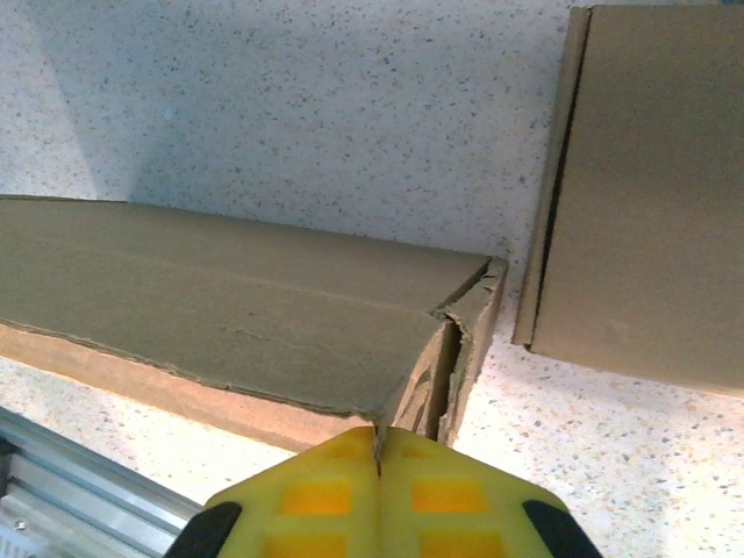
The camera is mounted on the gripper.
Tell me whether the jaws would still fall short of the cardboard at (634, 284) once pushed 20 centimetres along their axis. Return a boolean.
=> false
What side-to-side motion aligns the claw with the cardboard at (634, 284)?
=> The off-center distance of the cardboard at (634, 284) from the gripper centerline is 11.4 centimetres right.
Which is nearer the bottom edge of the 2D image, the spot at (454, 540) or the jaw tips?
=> The spot at (454, 540) is nearer the bottom of the 2D image than the jaw tips.
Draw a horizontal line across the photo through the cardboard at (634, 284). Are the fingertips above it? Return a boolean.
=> False.
